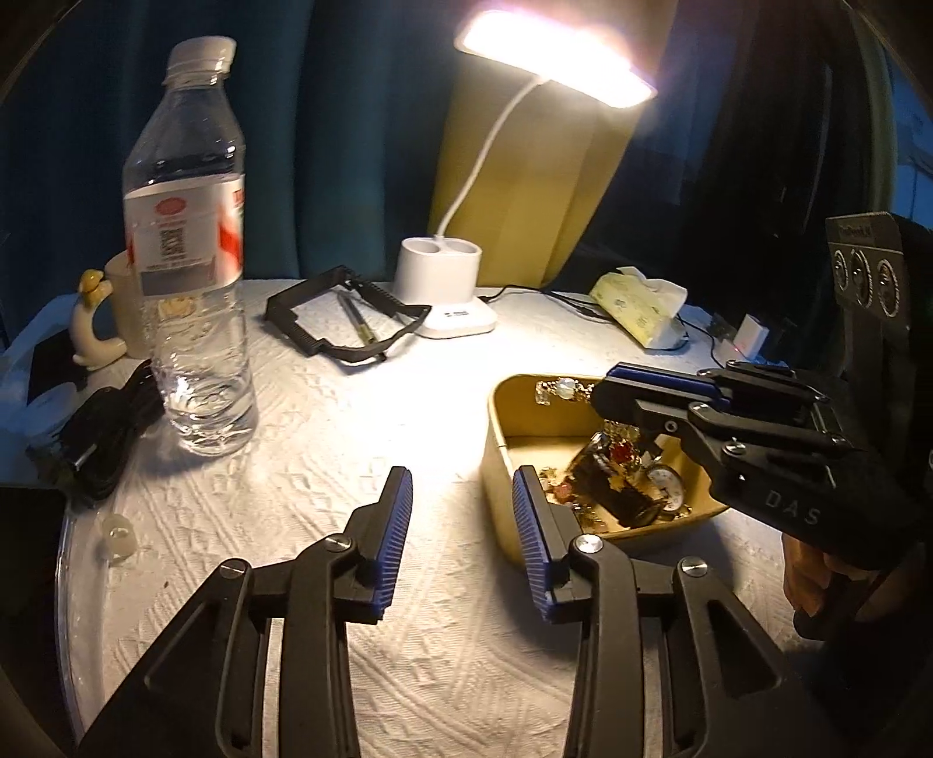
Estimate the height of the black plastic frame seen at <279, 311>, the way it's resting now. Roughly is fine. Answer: 22 mm
